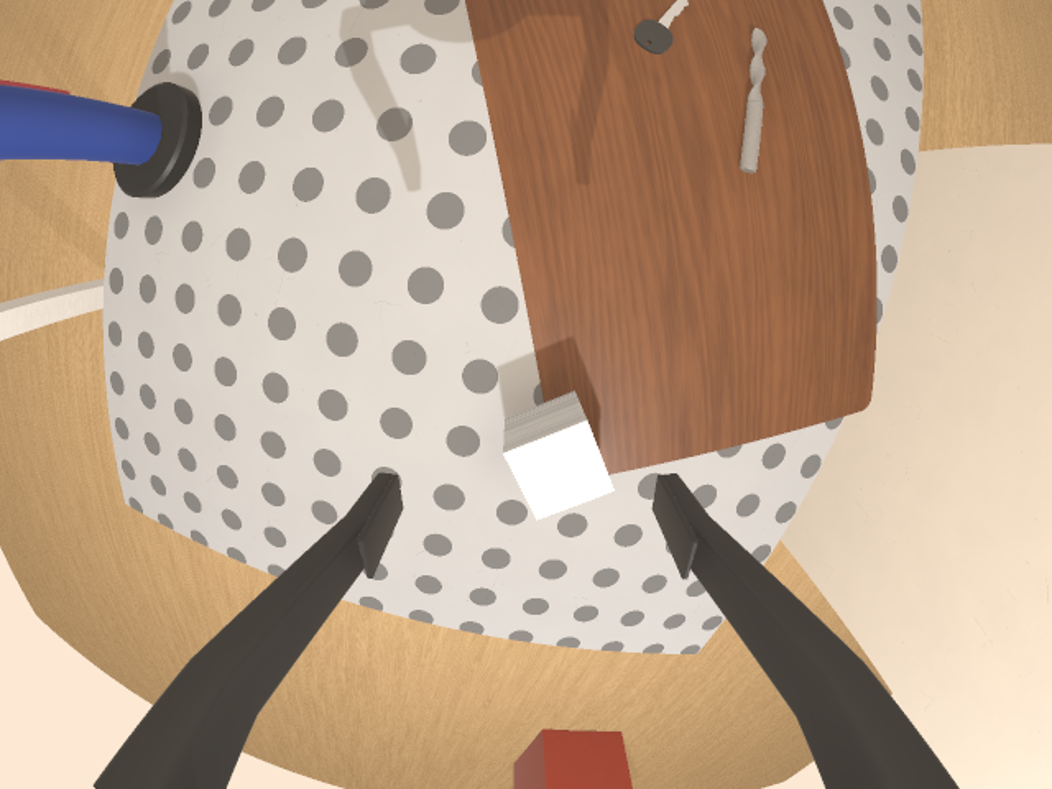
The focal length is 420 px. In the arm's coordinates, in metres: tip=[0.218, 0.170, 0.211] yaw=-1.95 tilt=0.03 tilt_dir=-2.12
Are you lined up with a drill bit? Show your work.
Drill bit: at (753, 106)
Where the gripper would land: (520, 366)
Error right in the image ≈ 0.147 m
Error up in the image ≈ 0.179 m
Image right, in the arm's axes = (cos(yaw), sin(yaw)) = (cos(-1.95), sin(-1.95)) = (-0.370, -0.929)
Image up, in the arm's axes = (-sin(yaw), cos(yaw)) = (0.929, -0.370)
Move = error right × image right + error up × image up = 0.147 × (-0.370, -0.929) + 0.179 × (0.929, -0.370) = (0.112, -0.203) m
Goal = tip + move = (0.218, 0.170) + (0.112, -0.203) = (0.330, -0.033) m
Distance to move = √(0.112² + (-0.203)²) = 0.232 m
Lined up (within 0.02 m)? 0.232 ≥ 0.02, so no
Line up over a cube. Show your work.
Cube: at (554, 456)
Where the gripper would land: (520, 366)
Error right in the image ≈ 0.018 m
Error up in the image ≈ -0.037 m
Image right, in the arm's axes = (cos(yaw), sin(yaw)) = (cos(-1.95), sin(-1.95)) = (-0.370, -0.929)
Image up, in the arm's axes = (-sin(yaw), cos(yaw)) = (0.929, -0.370)
Move = error right × image right + error up × image up = 0.018 × (-0.370, -0.929) + (-0.037) × (0.929, -0.370) = (-0.041, -0.003) m
Goal = tip + move = (0.218, 0.170) + (-0.041, -0.003) = (0.177, 0.167) m
Distance to move = √((-0.041)² + (-0.003)²) = 0.041 m
Lined up before moving (within 0.02 m)? 0.041 ≥ 0.02, so no
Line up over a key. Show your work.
Key: at (658, 30)
Where the gripper would land: (520, 366)
Error right in the image ≈ 0.086 m
Error up in the image ≈ 0.226 m
Image right, in the arm's axes = (cos(yaw), sin(yaw)) = (cos(-1.95), sin(-1.95)) = (-0.370, -0.929)
Image up, in the arm's axes = (-sin(yaw), cos(yaw)) = (0.929, -0.370)
Move = error right × image right + error up × image up = 0.086 × (-0.370, -0.929) + 0.226 × (0.929, -0.370) = (0.178, -0.164) m
Goal = tip + move = (0.218, 0.170) + (0.178, -0.164) = (0.396, 0.006) m
Distance to move = √(0.178² + (-0.164)²) = 0.242 m
Lined up before moving (within 0.02 m)? 0.242 ≥ 0.02, so no
